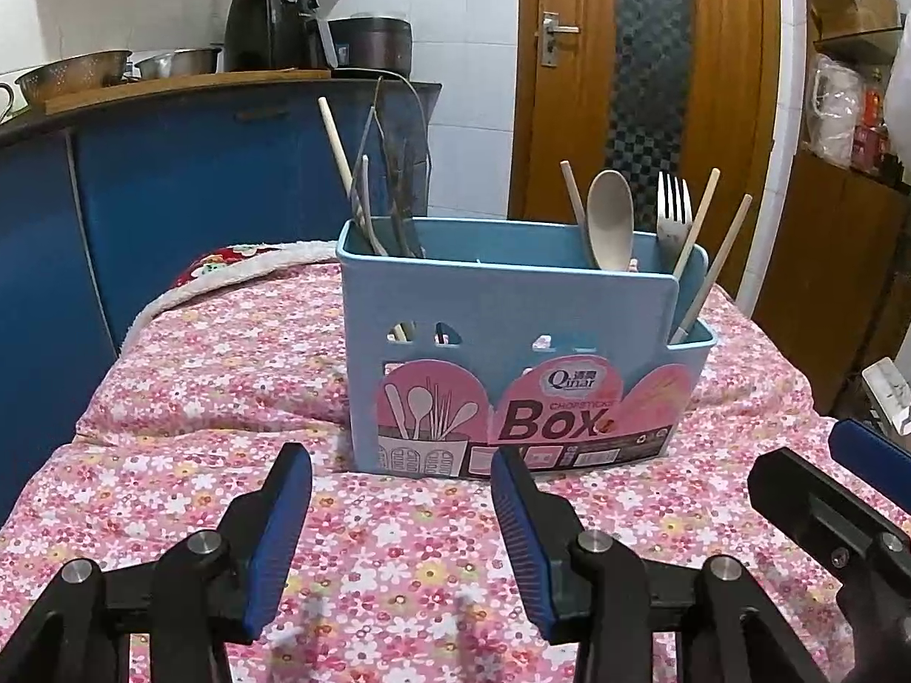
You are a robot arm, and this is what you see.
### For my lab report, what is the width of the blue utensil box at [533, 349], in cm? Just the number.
12.8

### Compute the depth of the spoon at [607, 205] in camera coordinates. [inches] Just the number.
8.3

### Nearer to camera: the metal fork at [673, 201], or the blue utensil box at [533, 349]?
blue utensil box

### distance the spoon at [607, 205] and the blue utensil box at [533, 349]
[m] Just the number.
0.092

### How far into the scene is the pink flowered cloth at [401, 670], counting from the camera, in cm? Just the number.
13.4

